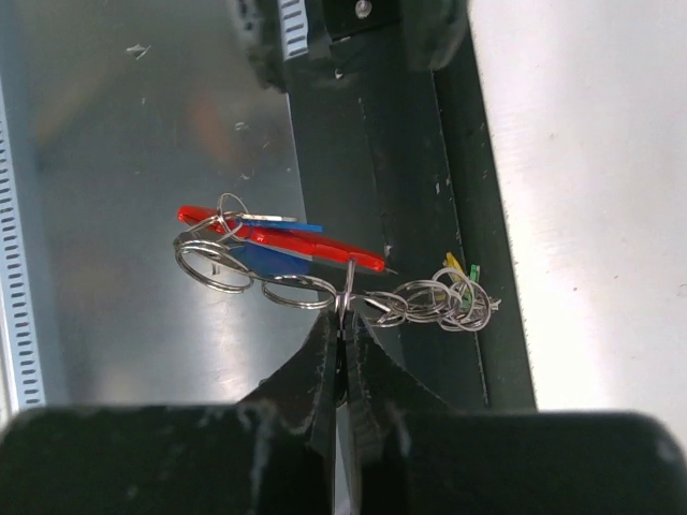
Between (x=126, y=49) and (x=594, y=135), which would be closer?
(x=594, y=135)

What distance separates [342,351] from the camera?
0.359ft

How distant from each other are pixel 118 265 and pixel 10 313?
164 millimetres

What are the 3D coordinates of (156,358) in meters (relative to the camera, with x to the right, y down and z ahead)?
(-0.188, 0.102, 0.463)

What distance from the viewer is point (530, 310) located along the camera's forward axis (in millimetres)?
358

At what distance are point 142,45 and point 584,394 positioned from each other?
508 millimetres

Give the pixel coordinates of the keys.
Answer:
[275, 261]

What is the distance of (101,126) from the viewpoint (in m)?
0.476

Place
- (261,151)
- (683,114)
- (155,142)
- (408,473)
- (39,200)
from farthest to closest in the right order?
(39,200)
(155,142)
(261,151)
(683,114)
(408,473)

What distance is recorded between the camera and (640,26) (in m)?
0.334

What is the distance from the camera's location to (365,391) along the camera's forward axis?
0.082m

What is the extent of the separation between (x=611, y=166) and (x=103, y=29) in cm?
49.2

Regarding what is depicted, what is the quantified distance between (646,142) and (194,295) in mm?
400

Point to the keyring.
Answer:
[315,247]

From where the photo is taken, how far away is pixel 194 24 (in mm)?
442

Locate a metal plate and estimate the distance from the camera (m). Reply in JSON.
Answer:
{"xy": [127, 129], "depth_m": 0.466}

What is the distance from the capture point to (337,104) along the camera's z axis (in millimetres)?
401

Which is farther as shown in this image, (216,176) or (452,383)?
(216,176)

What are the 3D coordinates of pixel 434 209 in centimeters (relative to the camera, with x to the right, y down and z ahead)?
(7.4, -3.9, 37.9)

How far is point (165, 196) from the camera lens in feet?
1.490
